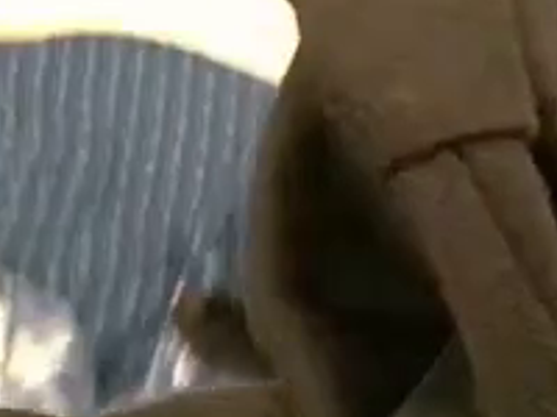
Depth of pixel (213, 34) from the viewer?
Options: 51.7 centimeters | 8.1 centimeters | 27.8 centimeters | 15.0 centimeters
51.7 centimeters

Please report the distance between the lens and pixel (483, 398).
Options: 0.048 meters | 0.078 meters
0.078 meters

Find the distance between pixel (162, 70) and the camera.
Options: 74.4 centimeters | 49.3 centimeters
49.3 centimeters

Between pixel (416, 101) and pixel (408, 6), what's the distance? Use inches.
0.5 inches

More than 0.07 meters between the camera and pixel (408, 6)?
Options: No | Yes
Yes

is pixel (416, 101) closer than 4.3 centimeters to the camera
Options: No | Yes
No

